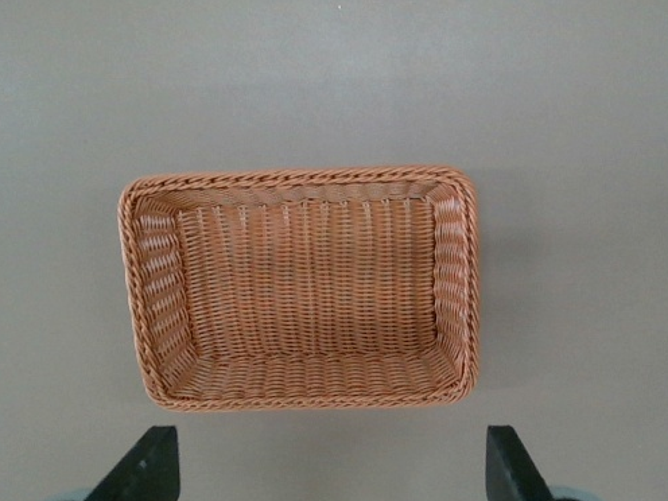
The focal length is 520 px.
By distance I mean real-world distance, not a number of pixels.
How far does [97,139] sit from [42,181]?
0.251 feet

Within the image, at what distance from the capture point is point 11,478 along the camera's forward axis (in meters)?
0.643

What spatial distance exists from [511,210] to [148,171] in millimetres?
382

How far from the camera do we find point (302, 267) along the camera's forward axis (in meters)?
0.560

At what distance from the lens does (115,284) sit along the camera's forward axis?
0.585 m

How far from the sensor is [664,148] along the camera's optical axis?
20.13 inches

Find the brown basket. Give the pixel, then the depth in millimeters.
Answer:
(466, 290), 497 millimeters

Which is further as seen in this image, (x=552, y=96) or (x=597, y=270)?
(x=597, y=270)

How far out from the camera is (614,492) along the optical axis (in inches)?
23.39

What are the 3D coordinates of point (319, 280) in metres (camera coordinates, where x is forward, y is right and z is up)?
(0.562, -0.014, -0.032)

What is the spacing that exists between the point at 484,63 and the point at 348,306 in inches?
11.28

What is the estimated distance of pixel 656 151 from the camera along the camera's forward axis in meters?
0.512

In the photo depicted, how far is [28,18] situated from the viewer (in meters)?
0.532

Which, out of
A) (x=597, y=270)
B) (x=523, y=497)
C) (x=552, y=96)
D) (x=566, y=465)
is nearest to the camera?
(x=523, y=497)

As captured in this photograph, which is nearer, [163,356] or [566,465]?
[163,356]

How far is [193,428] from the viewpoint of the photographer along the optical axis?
614 mm

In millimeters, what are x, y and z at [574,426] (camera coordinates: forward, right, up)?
(581, 274, -201)

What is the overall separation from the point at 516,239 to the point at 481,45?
0.201 metres
